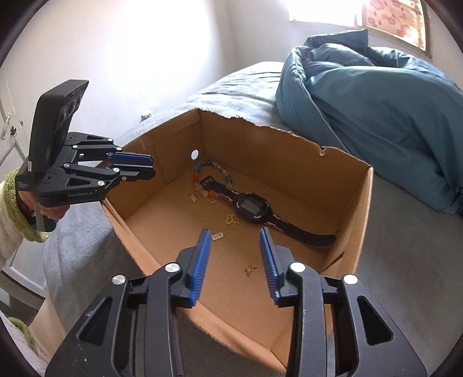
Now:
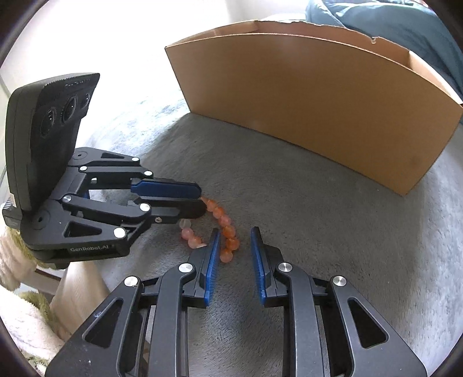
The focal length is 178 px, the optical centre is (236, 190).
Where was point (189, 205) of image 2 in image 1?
moved
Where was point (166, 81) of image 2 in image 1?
hidden
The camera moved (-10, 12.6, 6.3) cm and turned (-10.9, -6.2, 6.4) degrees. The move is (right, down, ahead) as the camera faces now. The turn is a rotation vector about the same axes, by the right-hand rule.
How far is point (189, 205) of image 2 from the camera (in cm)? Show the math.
Match in image 1: it moved, so can't triangulate
Depth by eye ~ 12.4 cm
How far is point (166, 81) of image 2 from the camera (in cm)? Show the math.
Match in image 1: hidden, so can't triangulate
Depth by eye ~ 33.3 cm
